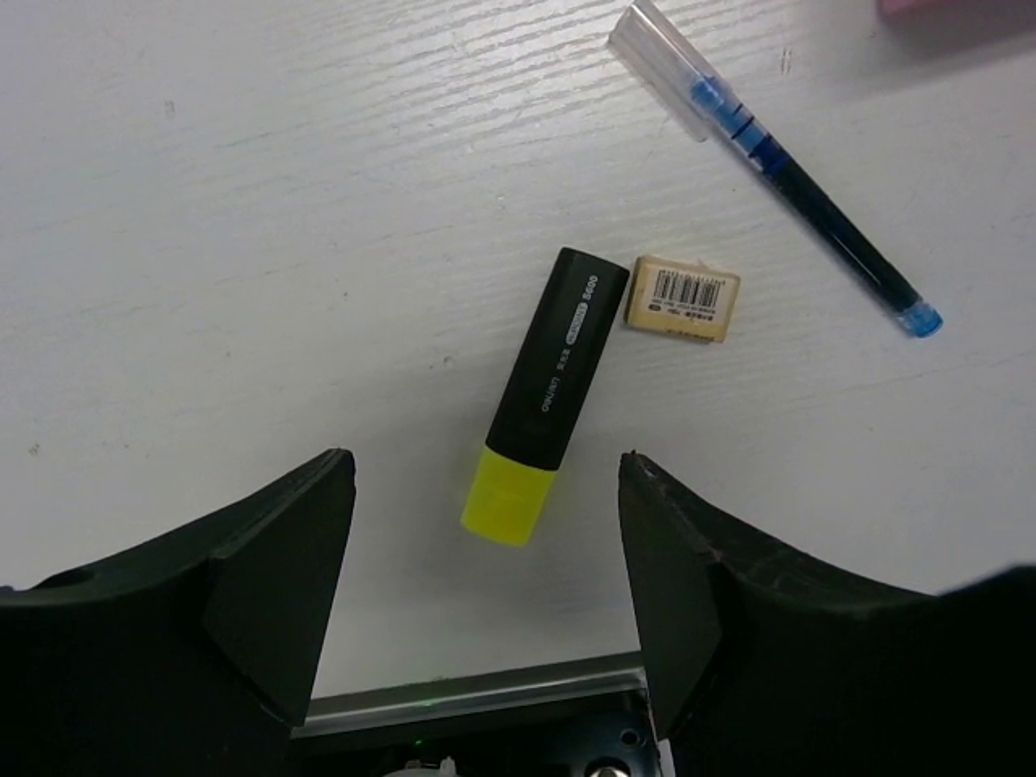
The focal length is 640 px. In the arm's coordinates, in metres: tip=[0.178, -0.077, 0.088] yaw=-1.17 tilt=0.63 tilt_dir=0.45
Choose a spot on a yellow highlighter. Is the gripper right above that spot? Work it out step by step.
Yellow highlighter: at (534, 421)
Spot straight below the gripper: (499, 389)
Gap right in the picture: about 0.012 m
Gap up in the picture: about -0.010 m
Picture right, in the arm's axes = (cos(yaw), sin(yaw)) = (cos(-1.17), sin(-1.17)) = (0.390, -0.921)
Picture up, in the arm's axes = (-sin(yaw), cos(yaw)) = (0.921, 0.390)
Move = gap right * picture right + gap up * picture up = 0.012 * (0.390, -0.921) + (-0.010) * (0.921, 0.390) = (-0.005, -0.015) m
Target = tip + move = (0.178, -0.077) + (-0.005, -0.015) = (0.173, -0.092) m
Distance to move = sqrt((-0.005)^2 + (-0.015)^2) = 0.016 m
Lined up (within 0.02 m)? 0.016 < 0.02, so yes
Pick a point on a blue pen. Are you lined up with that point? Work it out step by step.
Blue pen: at (645, 36)
Spot straight below the gripper: (499, 389)
Gap right in the picture: about 0.044 m
Gap up in the picture: about 0.112 m
Picture right, in the arm's axes = (cos(yaw), sin(yaw)) = (cos(-1.17), sin(-1.17)) = (0.390, -0.921)
Picture up, in the arm's axes = (-sin(yaw), cos(yaw)) = (0.921, 0.390)
Move = gap right * picture right + gap up * picture up = 0.044 * (0.390, -0.921) + 0.112 * (0.921, 0.390) = (0.120, 0.003) m
Target = tip + move = (0.178, -0.077) + (0.120, 0.003) = (0.298, -0.074) m
Distance to move = sqrt(0.120^2 + 0.003^2) = 0.120 m
Lined up (within 0.02 m)? 0.120 >= 0.02, so no
